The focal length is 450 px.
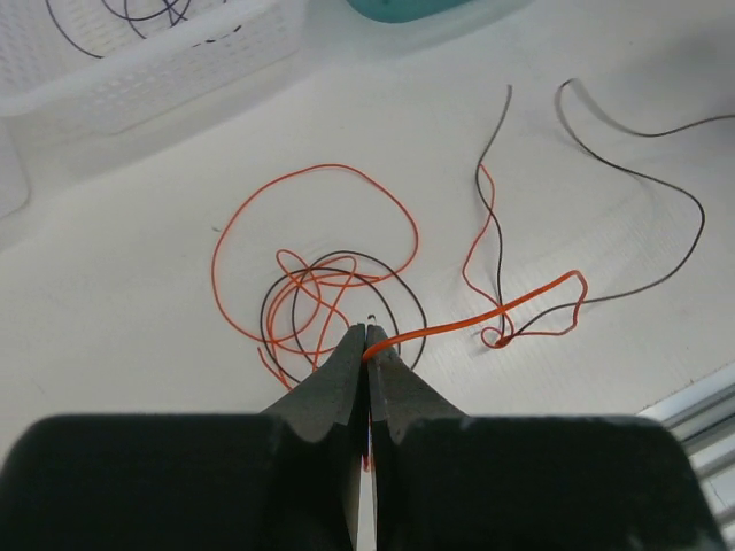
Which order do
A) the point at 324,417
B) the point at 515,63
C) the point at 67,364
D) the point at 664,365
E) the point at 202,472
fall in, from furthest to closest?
the point at 515,63 > the point at 67,364 > the point at 664,365 > the point at 324,417 > the point at 202,472

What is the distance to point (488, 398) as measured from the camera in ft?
1.096

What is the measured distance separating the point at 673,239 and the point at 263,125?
34.6 cm

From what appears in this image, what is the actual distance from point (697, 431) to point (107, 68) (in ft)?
1.552

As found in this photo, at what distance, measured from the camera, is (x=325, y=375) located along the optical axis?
9.9 centimetres

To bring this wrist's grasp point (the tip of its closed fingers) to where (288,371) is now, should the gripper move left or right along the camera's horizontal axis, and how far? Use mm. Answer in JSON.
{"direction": "left", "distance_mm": 61}

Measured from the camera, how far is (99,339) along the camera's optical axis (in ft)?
1.177

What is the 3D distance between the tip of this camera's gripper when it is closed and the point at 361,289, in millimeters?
205

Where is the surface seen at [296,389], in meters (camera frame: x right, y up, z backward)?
(-0.015, -0.022, -0.091)

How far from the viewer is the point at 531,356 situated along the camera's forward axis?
338 mm

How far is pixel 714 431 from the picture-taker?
1.053 feet

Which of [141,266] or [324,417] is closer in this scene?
[324,417]

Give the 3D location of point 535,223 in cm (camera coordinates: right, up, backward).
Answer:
(13.1, 4.7, -35.7)

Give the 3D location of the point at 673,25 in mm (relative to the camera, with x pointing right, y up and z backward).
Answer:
(260, 220, -382)

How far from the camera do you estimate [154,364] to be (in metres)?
0.352

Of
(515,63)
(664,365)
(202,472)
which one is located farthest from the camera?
(515,63)

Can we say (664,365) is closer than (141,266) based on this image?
Yes

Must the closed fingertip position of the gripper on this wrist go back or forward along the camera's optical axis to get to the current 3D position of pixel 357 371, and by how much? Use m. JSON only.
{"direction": "back", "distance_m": 0.047}

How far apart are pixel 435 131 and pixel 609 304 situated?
0.195 m

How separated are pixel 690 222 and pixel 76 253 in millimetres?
499

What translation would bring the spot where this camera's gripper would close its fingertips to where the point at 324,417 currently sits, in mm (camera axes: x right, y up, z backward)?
(-6, -6, 74)

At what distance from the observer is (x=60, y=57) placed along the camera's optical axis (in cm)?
38.2

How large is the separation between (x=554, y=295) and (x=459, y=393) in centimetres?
10.4

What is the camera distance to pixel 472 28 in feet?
1.290

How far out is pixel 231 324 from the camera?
1.164 ft

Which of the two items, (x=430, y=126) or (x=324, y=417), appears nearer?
(x=324, y=417)

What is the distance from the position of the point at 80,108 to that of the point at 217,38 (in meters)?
0.111
